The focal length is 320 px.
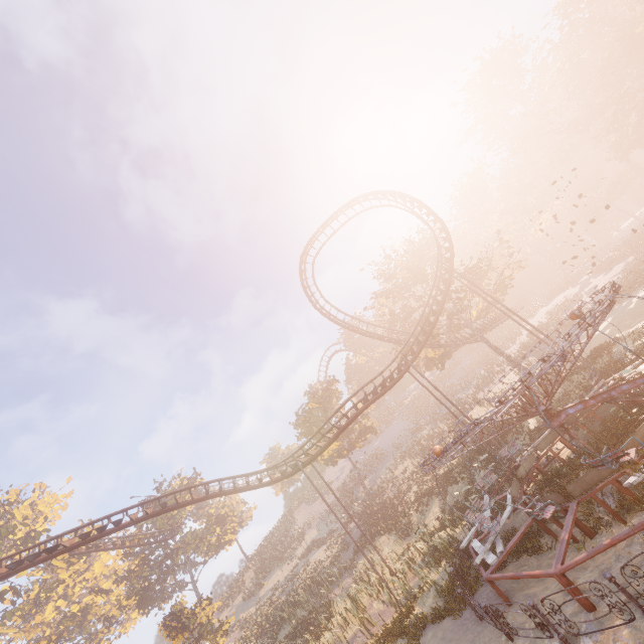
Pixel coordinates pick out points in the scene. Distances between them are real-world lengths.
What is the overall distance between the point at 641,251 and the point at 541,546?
43374 mm

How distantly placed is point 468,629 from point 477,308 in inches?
1410

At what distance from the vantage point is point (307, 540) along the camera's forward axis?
46.3 metres

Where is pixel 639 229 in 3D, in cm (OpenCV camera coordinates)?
(4733, -1373, 4800)

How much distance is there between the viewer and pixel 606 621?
22.2ft

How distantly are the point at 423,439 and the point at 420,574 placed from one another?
28581 millimetres

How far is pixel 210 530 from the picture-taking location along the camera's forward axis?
4297 centimetres

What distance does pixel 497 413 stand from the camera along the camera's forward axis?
42.2 ft

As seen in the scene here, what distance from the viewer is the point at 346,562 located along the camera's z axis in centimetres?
2852

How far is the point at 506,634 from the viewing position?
842 cm

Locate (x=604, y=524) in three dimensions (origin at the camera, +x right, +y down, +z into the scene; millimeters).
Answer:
(8211, 5898, 9367)

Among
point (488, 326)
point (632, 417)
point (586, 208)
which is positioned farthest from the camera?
point (586, 208)

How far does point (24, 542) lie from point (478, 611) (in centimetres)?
5289

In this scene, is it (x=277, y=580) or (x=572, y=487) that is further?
(x=277, y=580)

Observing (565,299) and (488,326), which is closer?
(488,326)

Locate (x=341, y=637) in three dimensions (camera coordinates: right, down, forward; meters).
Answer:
(1.13, 18.20, 18.58)

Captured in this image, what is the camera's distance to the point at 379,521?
3130 cm

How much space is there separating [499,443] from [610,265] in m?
36.2

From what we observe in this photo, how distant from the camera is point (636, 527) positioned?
6.73m

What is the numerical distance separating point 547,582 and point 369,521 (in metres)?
26.8

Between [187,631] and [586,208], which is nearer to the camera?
[187,631]

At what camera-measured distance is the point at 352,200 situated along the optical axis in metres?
29.2

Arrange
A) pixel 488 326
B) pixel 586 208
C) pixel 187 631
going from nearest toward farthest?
pixel 187 631, pixel 488 326, pixel 586 208
